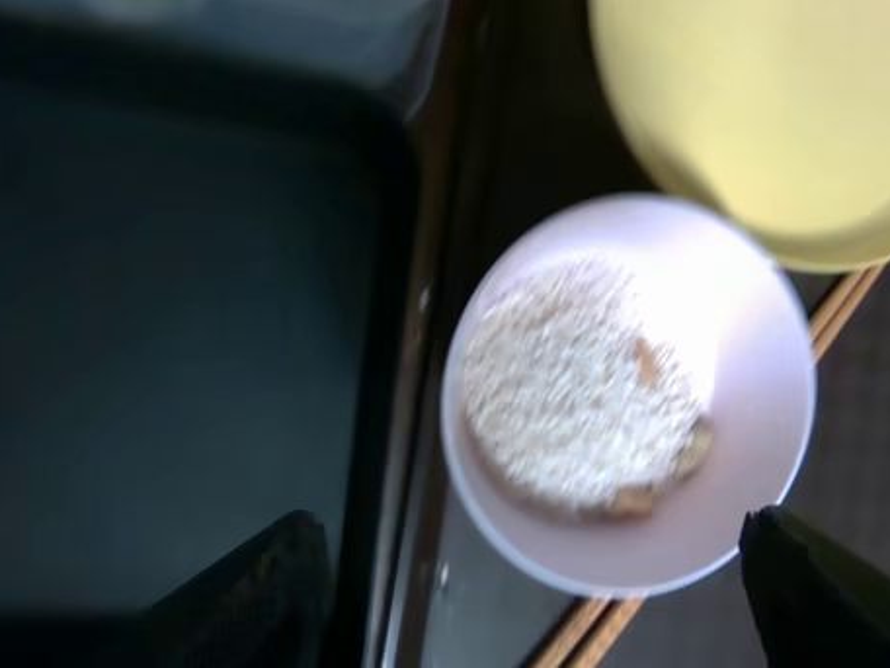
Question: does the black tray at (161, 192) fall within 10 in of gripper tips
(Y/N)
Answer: Y

